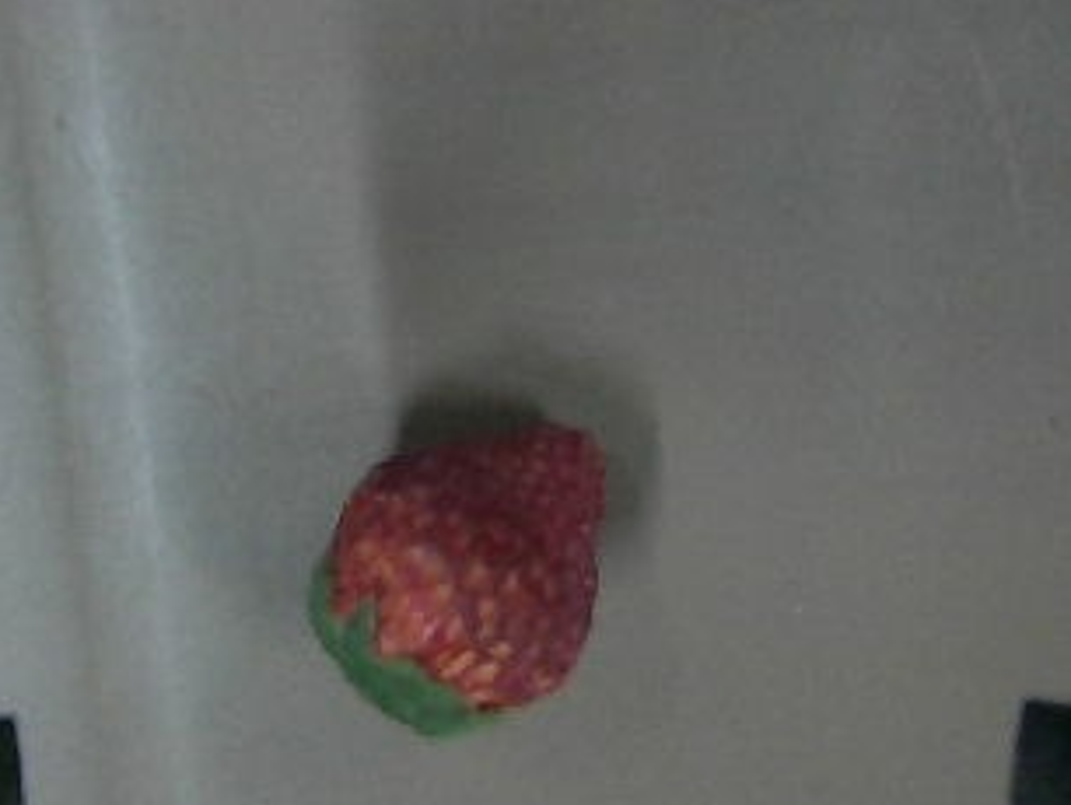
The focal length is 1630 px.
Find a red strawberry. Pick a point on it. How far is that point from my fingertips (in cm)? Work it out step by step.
Where the fingertips would meet: pixel (509, 754), depth: about 16.0 cm
Red strawberry: pixel (456, 586), depth: about 17.2 cm
Ahead = object depth - fingertip depth = 17.2 - 16.0 = 1.2 cm
Right of the fingertips: about -0.5 cm
Down from the fingertips: about -1.4 cm
Distance = sqrt(ahead^2 + right^2 + down^2) = sqrt(1.2^2 + (-0.5)^2 + (-1.4)^2) = 1.9 cm
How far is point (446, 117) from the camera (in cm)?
19.2
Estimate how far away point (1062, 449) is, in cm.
20.0
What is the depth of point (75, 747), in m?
0.209
